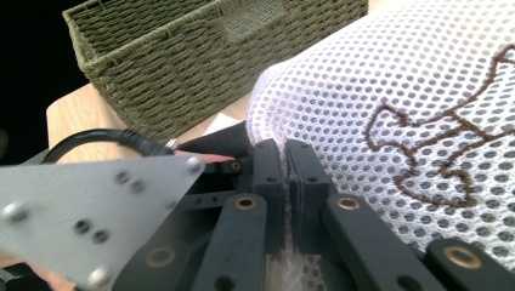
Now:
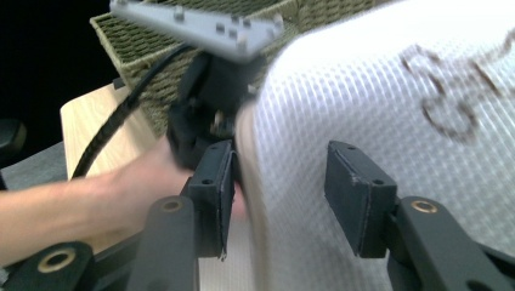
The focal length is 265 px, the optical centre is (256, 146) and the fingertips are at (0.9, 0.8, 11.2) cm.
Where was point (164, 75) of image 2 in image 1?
[134, 71]
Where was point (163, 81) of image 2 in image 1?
[134, 78]
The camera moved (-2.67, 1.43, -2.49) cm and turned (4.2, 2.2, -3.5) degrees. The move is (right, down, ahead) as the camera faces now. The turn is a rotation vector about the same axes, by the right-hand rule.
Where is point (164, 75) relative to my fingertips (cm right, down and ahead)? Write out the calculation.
Match in image 1: (134, 71)
Lens distortion: small
Without the rotation = (134, 71) rotated by (-4.2, -2.2, 3.5) degrees = (128, 83)
Disparity in x = 128 - 164 = -36 px
Pixels from centre = 128 - 256 = -128 px
Depth = (focal length × move right - pixels from centre × move ahead) / disparity = (265 × (-2.67) - (-128) × (-2.49)) / (-36) = (-707.55 - 318.72) / (-36) = -1026.27 / (-36) = 28.5 cm
Right of the camera = (x - centre x) × depth / focal length = (164 - 256) × 28.5 / 265 = -9.9 cm
Down from the camera = (y - centre y) × depth / focal length = (75 - 146) × 28.5 / 265 = -7.6 cm
Offset = (right, down, depth) - fingertips = (-9.9, -7.6, 28.5) - (0.9, 0.8, 11.2) = (-10.8, -8.4, 17.3) cm
Would closing now pinch that exact spot? no
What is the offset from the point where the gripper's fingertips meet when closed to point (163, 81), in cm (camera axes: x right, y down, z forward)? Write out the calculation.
Match in image 1: (134, 78)
Lens distortion: small
Without the rotation = (134, 78) rotated by (-4.2, -2.2, 3.5) degrees = (127, 90)
Disparity in x = 127 - 163 = -36 px
Pixels from centre = 127 - 256 = -129 px
Depth = (focal length × move right - pixels from centre × move ahead) / disparity = (265 × (-2.67) - (-129) × (-2.49)) / (-36) = (-707.55 - 321.21) / (-36) = -1028.76 / (-36) = 28.6 cm
Right of the camera = (x - centre x) × depth / focal length = (163 - 256) × 28.6 / 265 = -10.0 cm
Down from the camera = (y - centre y) × depth / focal length = (81 - 146) × 28.6 / 265 = -7.0 cm
Offset = (right, down, depth) - fingertips = (-10.0, -7.0, 28.6) - (0.9, 0.8, 11.2) = (-10.9, -7.8, 17.4) cm
Would closing now pinch that exact spot? no
